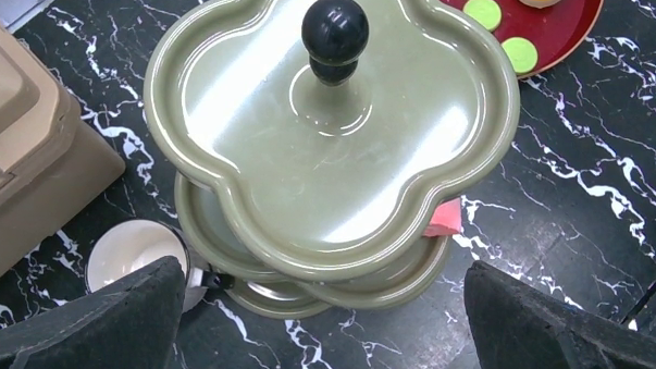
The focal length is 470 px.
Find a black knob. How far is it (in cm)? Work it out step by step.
Position in the image: (336, 29)
Endpoints: (302, 25), (361, 51)
Apparent size = sqrt((361 - 302)^2 + (51 - 25)^2) = 64 px
Actual size: about 2.7 cm
Distance from the camera = focal length * actual size / apparent size = 470 * 2.7 / 64 = 19.8 cm
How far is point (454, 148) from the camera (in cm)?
25.8
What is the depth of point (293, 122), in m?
0.262
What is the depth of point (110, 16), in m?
0.540
